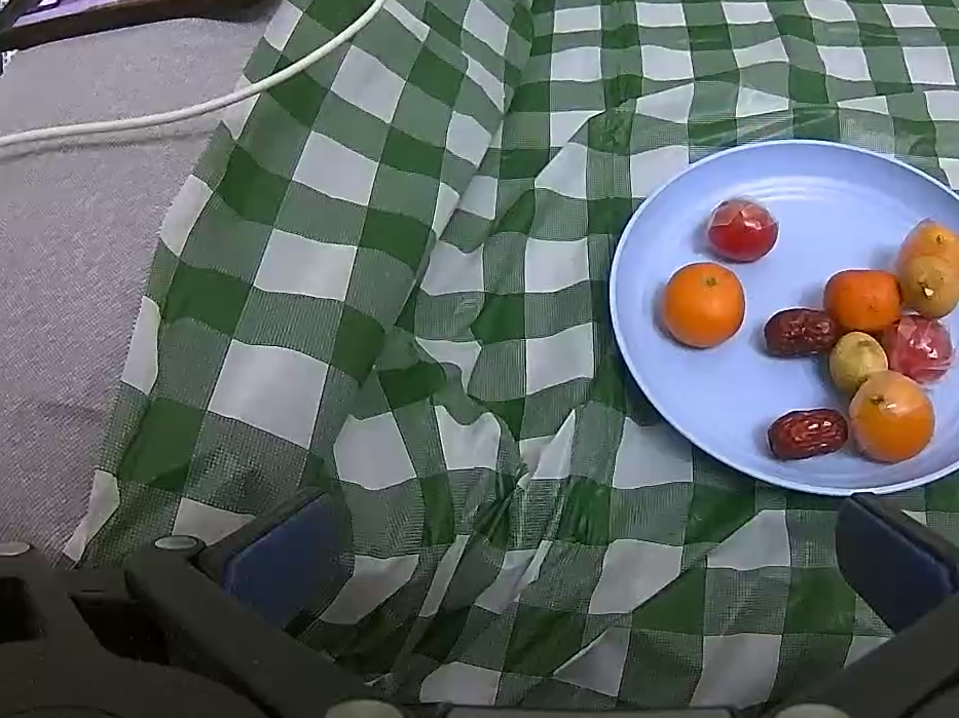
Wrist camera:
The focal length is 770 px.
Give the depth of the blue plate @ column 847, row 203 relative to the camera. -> 384 millimetres
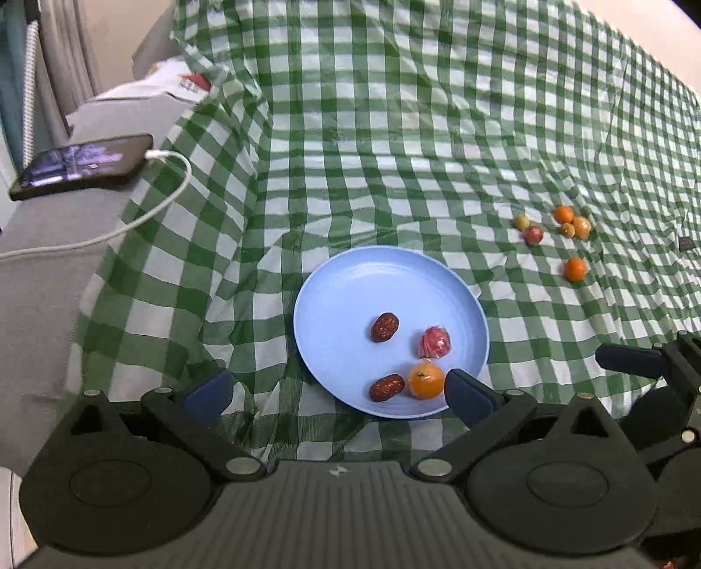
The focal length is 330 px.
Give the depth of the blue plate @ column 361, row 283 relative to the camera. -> 363 millimetres
